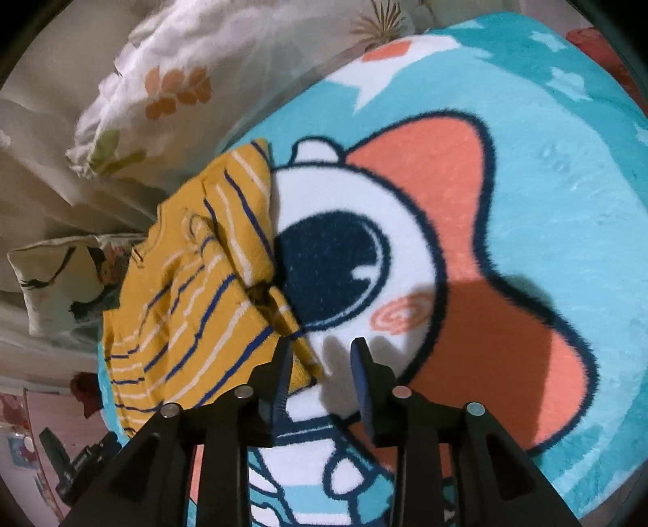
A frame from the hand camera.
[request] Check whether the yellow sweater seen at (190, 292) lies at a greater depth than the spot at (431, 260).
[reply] Yes.
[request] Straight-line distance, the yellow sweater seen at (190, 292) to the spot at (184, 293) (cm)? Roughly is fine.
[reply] It's about 1 centimeter.
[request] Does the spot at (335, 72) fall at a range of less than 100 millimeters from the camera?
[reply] No.
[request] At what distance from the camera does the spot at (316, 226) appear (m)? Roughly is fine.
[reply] 0.18 meters, roughly.
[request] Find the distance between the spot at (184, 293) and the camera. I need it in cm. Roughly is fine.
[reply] About 18 centimeters.
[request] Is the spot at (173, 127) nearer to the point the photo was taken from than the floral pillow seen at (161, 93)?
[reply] No.
